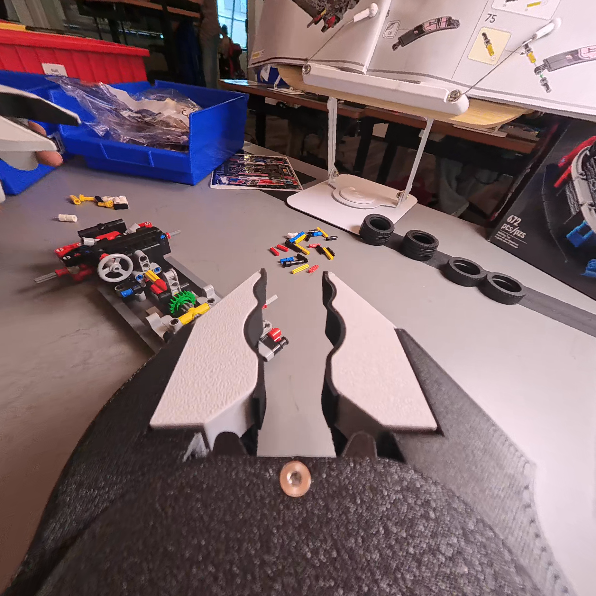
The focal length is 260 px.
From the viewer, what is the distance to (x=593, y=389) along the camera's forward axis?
22.0 cm

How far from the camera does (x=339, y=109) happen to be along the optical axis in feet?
4.87

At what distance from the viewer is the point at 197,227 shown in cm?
33.9

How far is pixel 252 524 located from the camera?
0.144 feet

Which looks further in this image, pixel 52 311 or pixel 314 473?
pixel 52 311

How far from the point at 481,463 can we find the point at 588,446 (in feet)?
0.72

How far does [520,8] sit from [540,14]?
1.9cm

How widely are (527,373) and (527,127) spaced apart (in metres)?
1.74

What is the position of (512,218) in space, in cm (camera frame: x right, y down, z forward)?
(30.4, -11.3, 36.8)

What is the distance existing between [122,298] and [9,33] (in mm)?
730

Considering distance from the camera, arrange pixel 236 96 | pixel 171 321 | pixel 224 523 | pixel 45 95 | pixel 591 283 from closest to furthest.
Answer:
1. pixel 224 523
2. pixel 171 321
3. pixel 591 283
4. pixel 45 95
5. pixel 236 96

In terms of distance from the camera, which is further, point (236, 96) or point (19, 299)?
point (236, 96)

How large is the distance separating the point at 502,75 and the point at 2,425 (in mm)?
502

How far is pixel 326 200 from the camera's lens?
437mm

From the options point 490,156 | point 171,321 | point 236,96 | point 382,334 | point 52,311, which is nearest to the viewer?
point 382,334

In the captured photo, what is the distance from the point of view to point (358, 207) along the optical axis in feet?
1.40

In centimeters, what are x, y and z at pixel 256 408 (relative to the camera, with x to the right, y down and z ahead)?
(-1.2, 3.1, 7.3)

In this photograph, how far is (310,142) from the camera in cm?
251.6

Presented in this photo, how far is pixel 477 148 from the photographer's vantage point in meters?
1.33

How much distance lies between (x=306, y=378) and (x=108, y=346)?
0.15 metres

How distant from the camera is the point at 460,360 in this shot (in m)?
0.23

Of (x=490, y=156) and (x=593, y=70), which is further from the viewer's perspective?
(x=490, y=156)

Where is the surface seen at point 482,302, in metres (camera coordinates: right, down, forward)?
(0.206, 0.005, 0.290)
